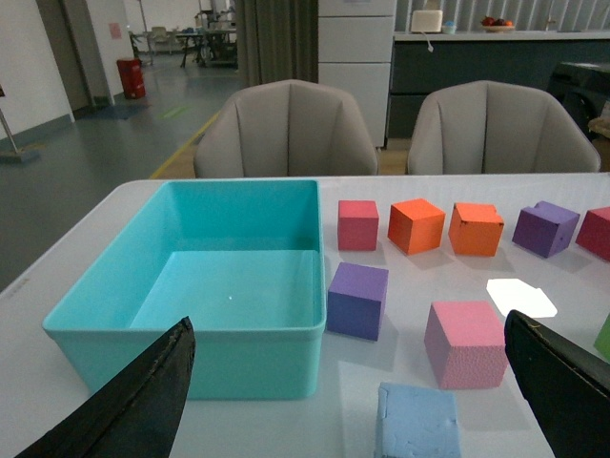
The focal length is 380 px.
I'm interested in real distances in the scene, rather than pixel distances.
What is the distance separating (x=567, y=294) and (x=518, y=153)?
639 mm

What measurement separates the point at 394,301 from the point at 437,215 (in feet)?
0.514

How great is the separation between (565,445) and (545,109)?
115.2 cm

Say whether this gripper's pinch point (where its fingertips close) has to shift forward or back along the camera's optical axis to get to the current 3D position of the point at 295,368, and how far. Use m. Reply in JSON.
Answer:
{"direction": "forward", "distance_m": 0.231}

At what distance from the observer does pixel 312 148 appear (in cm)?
106.6

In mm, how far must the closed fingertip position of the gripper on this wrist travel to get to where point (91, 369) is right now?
323

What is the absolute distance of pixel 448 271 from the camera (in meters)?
0.548

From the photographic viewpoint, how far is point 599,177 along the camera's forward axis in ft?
2.774

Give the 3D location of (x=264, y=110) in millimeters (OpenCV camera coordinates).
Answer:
(-113, -347, 1061)

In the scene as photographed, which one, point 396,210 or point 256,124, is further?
point 256,124

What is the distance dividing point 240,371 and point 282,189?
317 millimetres

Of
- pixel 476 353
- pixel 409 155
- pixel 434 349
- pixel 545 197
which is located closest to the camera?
pixel 476 353

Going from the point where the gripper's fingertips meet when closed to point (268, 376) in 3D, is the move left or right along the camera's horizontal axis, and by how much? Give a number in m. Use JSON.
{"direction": "left", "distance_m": 0.042}

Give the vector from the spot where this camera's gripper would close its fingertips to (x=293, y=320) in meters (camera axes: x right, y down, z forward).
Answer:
(-0.023, 0.083, 0.364)

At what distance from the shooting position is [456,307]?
1.253 feet

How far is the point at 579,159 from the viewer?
3.033 feet

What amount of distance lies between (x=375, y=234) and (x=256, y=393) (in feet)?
1.021

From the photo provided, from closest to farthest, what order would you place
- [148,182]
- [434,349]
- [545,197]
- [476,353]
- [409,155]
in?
1. [476,353]
2. [434,349]
3. [545,197]
4. [148,182]
5. [409,155]

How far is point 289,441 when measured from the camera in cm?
33.2

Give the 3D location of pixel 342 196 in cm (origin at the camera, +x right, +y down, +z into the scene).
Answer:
(7.8, -8.0, 79.4)

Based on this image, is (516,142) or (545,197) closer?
(545,197)

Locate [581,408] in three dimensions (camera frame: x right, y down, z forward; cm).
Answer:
(5.5, 3.5, 7.5)

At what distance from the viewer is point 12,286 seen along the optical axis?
1.782 ft

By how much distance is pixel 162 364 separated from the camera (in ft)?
0.265

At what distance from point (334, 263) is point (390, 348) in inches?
7.12

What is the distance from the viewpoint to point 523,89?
3.397 feet
